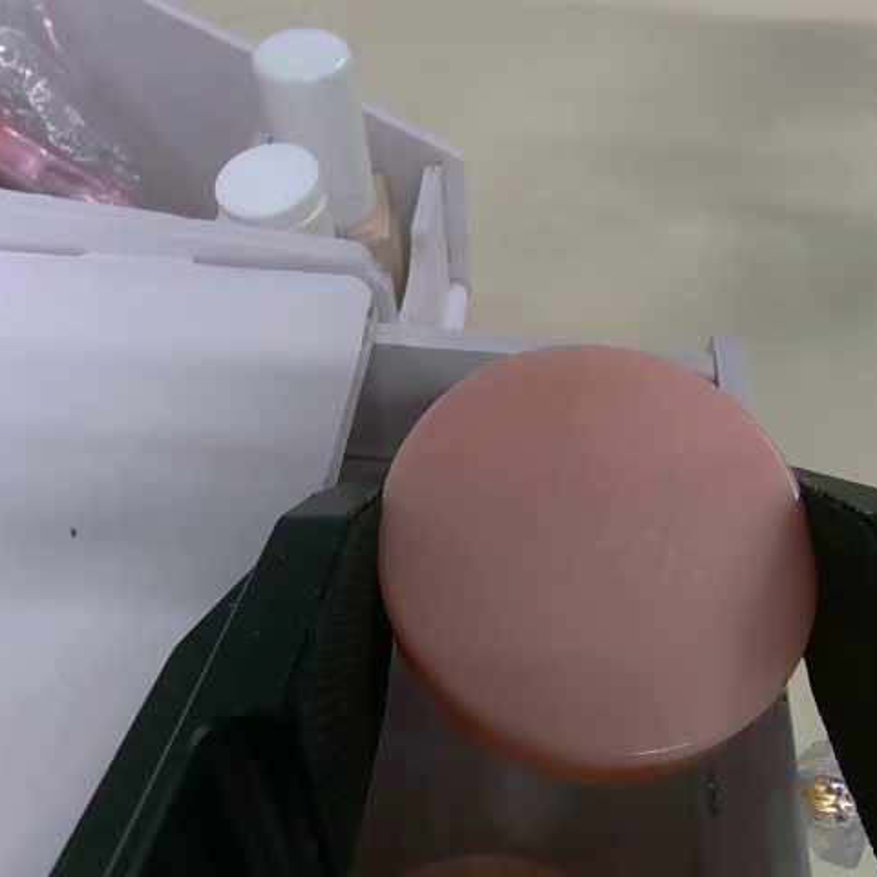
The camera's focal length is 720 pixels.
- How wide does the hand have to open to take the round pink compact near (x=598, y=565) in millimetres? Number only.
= 53
